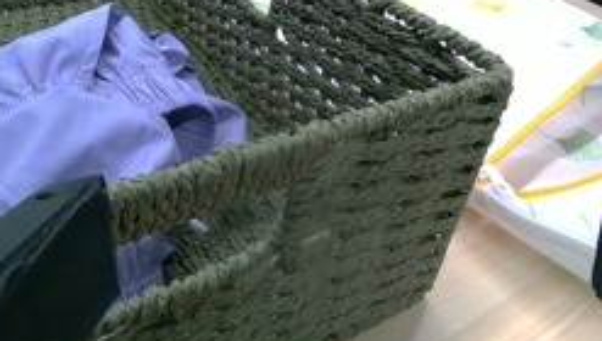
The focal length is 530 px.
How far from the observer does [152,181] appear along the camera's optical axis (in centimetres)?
11.8

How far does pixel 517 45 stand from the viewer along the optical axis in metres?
0.495

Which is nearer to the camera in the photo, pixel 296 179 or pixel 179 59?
pixel 296 179

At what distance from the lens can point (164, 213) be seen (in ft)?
0.398

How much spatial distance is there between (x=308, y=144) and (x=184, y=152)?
0.136m

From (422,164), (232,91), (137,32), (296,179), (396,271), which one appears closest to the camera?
(296,179)

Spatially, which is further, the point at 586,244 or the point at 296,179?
the point at 586,244

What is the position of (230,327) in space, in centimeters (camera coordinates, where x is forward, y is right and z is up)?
(17.3, -2.3, -5.1)

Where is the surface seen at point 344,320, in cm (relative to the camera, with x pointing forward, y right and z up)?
(21.4, 1.8, -6.0)

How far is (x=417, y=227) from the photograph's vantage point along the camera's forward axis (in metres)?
0.201

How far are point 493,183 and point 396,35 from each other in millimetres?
128

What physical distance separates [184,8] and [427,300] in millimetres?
273

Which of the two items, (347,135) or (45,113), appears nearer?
(347,135)

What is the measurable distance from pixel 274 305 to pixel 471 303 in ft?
0.385

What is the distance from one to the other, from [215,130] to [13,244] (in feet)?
0.685

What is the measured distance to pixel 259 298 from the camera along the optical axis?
17.3 cm

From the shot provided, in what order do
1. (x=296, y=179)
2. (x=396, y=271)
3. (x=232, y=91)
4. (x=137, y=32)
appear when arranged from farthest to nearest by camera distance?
(x=232, y=91) → (x=137, y=32) → (x=396, y=271) → (x=296, y=179)

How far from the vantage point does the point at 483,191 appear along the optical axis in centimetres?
29.1

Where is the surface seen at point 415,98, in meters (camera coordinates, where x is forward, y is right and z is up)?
(0.154, 0.033, 0.021)

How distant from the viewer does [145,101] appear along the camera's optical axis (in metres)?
0.246

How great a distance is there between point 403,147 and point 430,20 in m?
0.061

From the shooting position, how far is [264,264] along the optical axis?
6.46 inches

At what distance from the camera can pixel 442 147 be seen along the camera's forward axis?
17.3 cm
